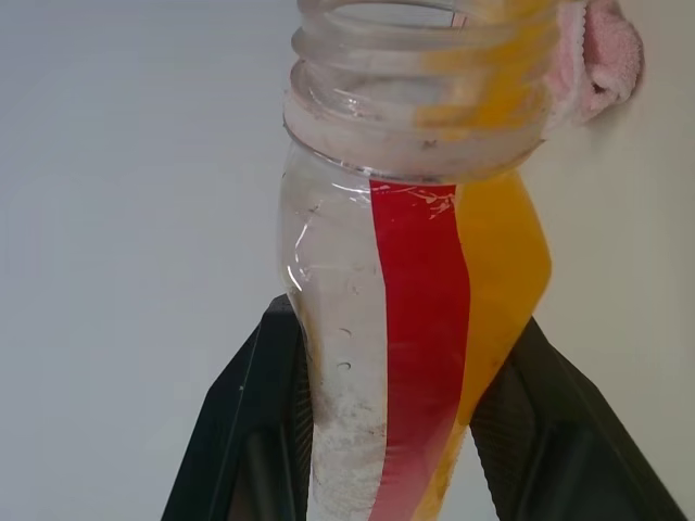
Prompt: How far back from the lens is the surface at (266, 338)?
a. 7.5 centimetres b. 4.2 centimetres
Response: a

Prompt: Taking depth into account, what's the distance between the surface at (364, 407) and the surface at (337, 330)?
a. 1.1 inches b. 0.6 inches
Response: b

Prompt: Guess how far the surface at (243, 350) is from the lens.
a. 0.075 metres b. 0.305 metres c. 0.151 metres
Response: a

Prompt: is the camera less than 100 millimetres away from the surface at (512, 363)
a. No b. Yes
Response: b

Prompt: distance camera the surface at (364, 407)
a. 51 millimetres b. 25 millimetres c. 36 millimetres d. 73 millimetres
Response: d

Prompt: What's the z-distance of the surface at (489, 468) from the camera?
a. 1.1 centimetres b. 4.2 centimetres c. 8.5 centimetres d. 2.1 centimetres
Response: c

